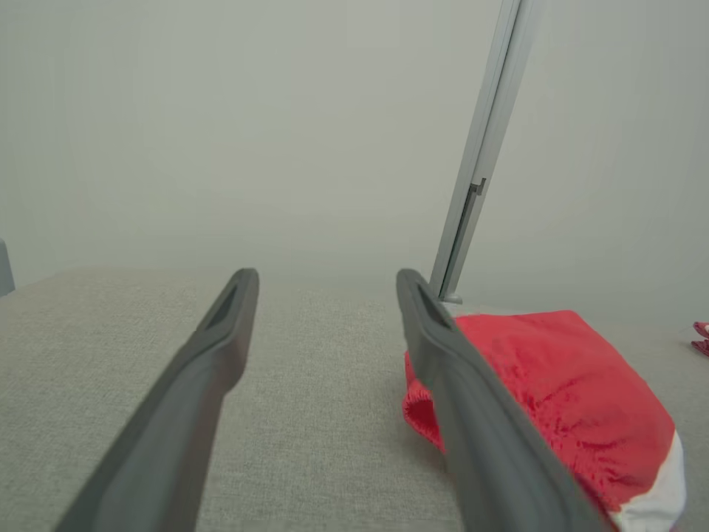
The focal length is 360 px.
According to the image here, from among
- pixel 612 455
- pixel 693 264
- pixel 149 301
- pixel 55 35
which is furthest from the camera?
pixel 693 264

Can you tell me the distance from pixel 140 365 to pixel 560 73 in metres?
0.794

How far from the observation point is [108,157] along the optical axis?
69.1 cm

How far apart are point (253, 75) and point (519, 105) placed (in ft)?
1.634

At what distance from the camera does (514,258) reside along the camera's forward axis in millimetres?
805

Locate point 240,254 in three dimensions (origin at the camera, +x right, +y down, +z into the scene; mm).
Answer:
(-250, -25, 781)

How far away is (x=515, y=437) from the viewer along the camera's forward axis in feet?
0.199

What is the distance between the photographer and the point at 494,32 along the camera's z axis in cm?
62.3

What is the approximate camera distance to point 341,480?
9.43 inches

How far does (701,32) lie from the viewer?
626 millimetres

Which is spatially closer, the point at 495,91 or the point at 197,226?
the point at 495,91

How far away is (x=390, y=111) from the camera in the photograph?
0.673 m

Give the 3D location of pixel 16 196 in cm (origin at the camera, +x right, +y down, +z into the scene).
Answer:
(-72.7, -15.0, 71.7)

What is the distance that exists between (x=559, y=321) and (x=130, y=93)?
779 mm

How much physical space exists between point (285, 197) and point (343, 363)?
47.1 cm

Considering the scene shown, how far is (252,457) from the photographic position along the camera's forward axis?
0.245 m

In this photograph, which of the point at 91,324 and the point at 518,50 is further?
the point at 518,50

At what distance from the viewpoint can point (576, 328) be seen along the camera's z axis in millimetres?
316

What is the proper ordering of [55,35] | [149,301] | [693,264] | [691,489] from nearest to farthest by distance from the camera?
[691,489], [149,301], [55,35], [693,264]

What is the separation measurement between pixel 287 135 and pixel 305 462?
593 mm

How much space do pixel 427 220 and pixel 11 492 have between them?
2.321 ft

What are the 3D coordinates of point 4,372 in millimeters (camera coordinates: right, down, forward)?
(-288, 88, 276)

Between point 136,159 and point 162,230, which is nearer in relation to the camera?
point 136,159
